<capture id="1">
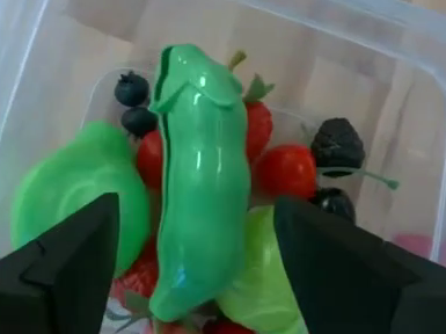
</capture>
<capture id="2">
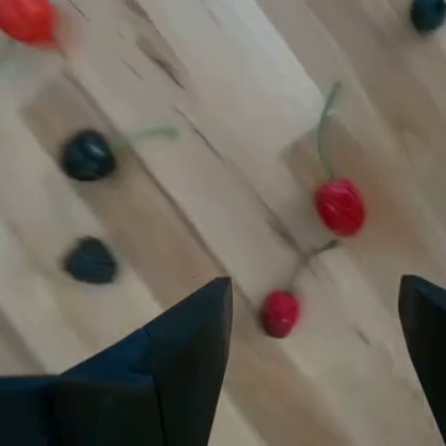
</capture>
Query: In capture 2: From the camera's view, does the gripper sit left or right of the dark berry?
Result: right
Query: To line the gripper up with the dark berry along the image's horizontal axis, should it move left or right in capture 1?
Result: left
